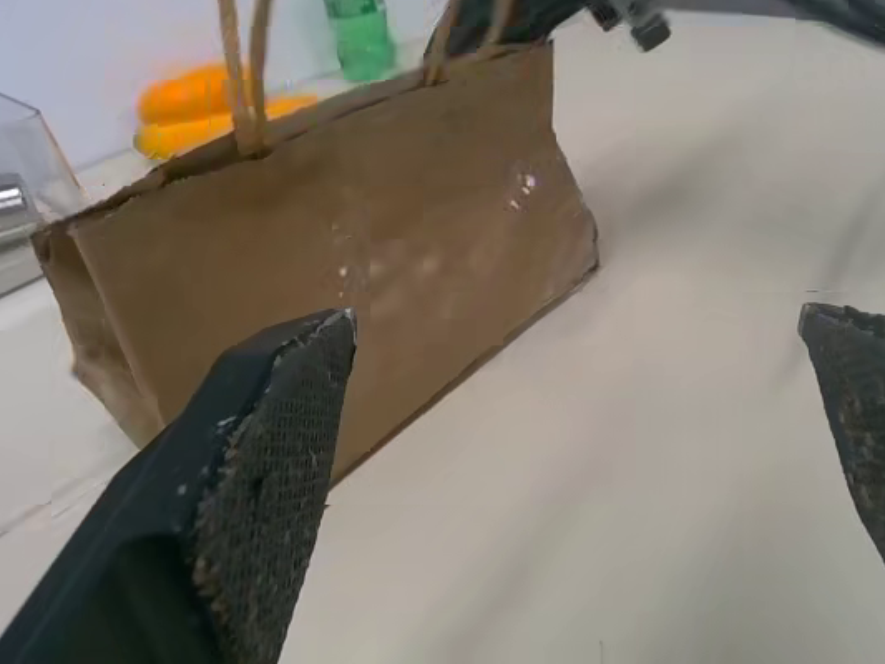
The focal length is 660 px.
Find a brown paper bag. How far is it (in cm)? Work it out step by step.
Pixel: (417, 206)
Endpoints: (126, 432), (482, 53)
Size in the image = sqrt((482 - 126)**2 + (432 - 53)**2) = 520 px
Actual size ~ 19.1 cm
Distance = focal length * actual size / size in the image = 660 * 19.1 / 520 = 24.2 cm
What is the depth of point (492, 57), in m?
0.27
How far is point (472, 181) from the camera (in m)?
0.28
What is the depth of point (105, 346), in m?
0.20
